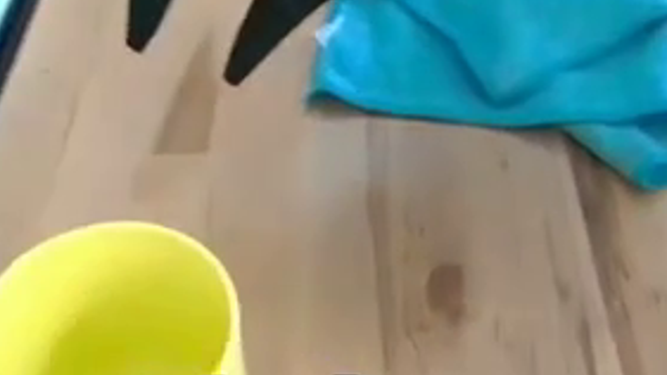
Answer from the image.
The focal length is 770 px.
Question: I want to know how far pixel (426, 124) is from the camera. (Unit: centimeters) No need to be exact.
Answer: Pixel (426, 124) sits about 43 cm away.

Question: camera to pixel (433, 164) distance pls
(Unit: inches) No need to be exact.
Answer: Around 16 in.

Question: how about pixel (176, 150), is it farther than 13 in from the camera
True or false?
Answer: True.

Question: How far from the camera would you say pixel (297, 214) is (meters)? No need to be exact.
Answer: Pixel (297, 214) sits about 0.39 m away.

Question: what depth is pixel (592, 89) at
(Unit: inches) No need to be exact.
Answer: The depth is 17 in.

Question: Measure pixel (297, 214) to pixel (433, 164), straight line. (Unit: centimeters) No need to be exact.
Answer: Best guess: 8 cm.

